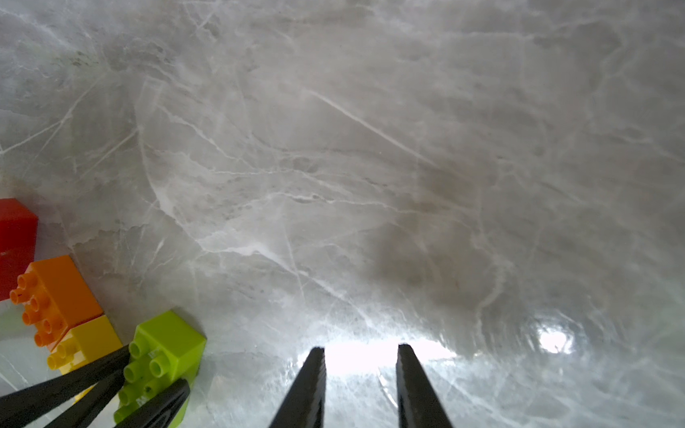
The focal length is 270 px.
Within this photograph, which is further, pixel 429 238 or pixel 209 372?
pixel 209 372

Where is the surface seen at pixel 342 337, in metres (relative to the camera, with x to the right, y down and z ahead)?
(0.000, 0.056, 0.132)

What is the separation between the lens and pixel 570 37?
0.286 ft

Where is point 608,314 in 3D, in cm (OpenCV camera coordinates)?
(9.5, 3.3, 9.3)

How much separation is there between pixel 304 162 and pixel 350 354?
0.089 metres

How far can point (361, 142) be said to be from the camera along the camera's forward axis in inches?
4.60

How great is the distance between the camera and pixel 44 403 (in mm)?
130

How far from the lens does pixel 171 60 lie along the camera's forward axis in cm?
14.7

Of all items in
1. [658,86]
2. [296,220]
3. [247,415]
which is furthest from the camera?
[247,415]

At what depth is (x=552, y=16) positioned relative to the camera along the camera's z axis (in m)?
0.088

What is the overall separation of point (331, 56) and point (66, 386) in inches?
7.50

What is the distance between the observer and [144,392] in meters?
0.151

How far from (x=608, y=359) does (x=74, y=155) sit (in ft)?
0.988

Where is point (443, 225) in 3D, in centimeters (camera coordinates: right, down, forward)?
(4.1, 0.4, 10.9)

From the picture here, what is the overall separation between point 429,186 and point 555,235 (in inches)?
1.89

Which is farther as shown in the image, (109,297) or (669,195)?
(109,297)

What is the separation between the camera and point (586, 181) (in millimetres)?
91

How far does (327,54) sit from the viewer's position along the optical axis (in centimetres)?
11.7

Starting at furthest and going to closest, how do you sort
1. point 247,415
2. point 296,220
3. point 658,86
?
point 247,415 > point 296,220 > point 658,86

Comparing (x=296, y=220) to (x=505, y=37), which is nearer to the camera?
(x=505, y=37)

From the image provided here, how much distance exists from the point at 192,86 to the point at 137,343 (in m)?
0.131

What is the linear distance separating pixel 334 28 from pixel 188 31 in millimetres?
82

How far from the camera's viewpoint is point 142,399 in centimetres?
15.4
